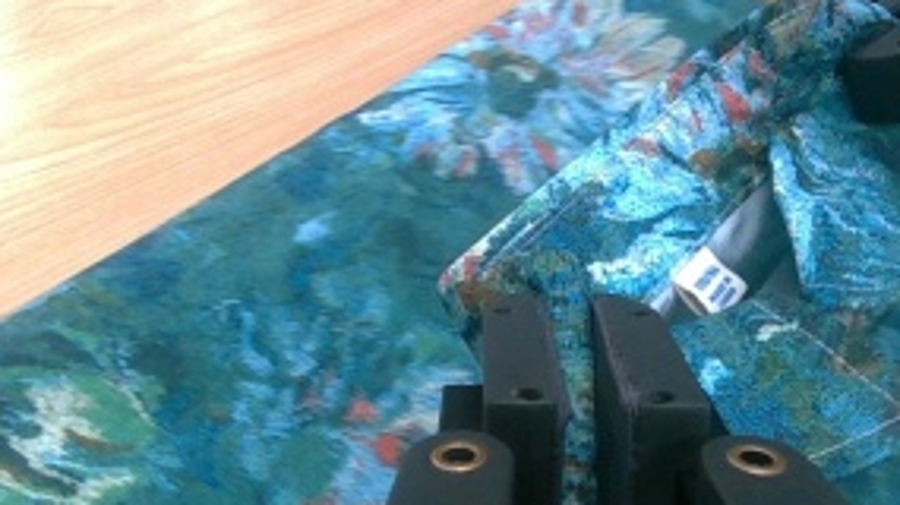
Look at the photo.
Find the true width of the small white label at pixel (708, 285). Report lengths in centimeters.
Approximately 1.2 cm
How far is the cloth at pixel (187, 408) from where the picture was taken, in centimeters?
Approximately 15.9 cm
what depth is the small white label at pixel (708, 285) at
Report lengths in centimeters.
Approximately 13.2 cm
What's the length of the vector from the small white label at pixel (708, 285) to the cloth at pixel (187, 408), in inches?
Approximately 4.7 in
